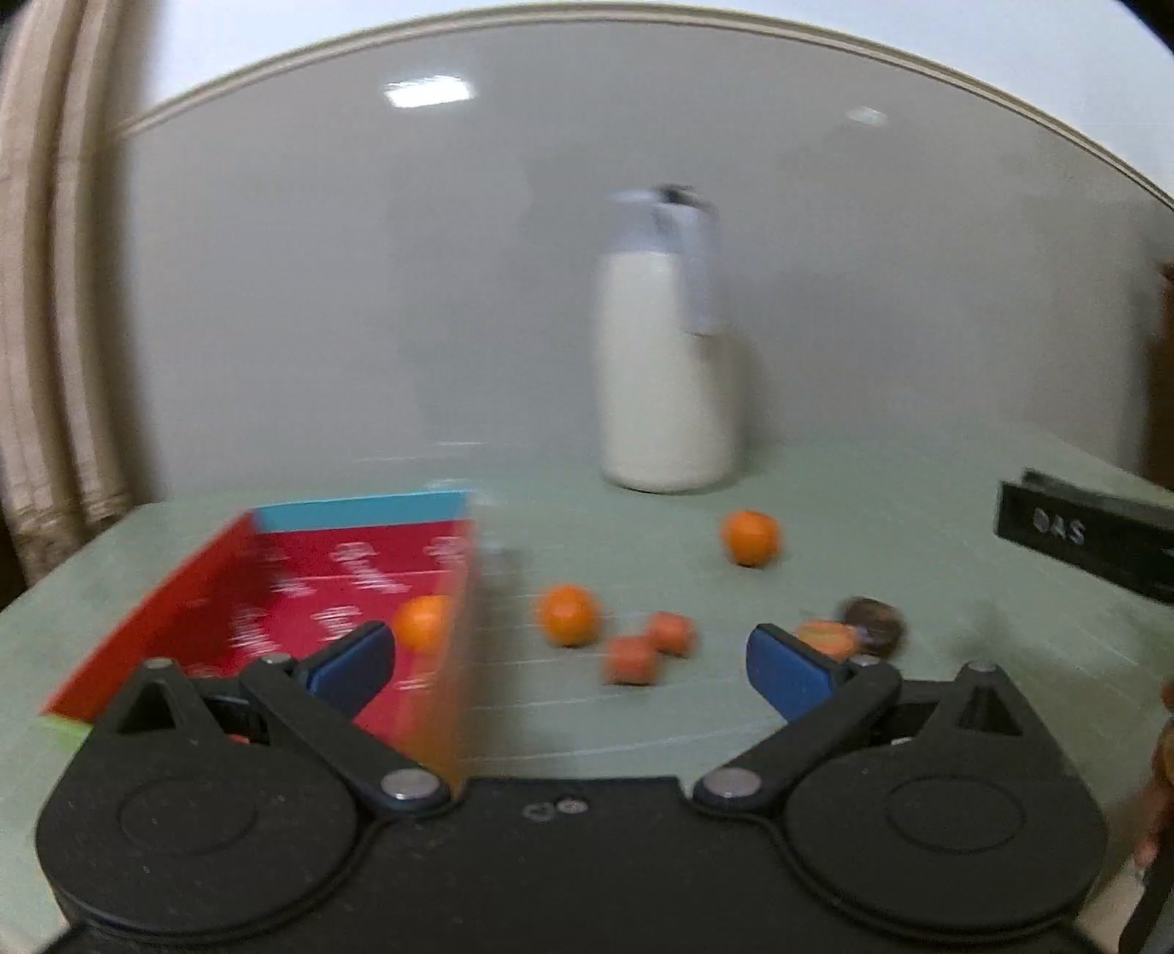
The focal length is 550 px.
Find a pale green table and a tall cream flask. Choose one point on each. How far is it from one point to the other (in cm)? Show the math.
Pale green table: at (979, 612), depth ≈ 24.5 cm
Tall cream flask: at (664, 382), depth ≈ 44.0 cm
Offset across the image ≈ 22.4 cm
Depth offset = 44.0 - 24.5 = 19.5 cm
Straight-line distance = sqrt(offset across the image^2 + depth offset^2) = sqrt(22.4^2 + 19.5^2) = 29.7 cm
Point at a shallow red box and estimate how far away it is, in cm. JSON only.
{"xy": [220, 588], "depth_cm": 28.3}
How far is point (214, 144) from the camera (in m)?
0.466
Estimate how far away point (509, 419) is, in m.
0.598
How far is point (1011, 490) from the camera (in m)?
0.128
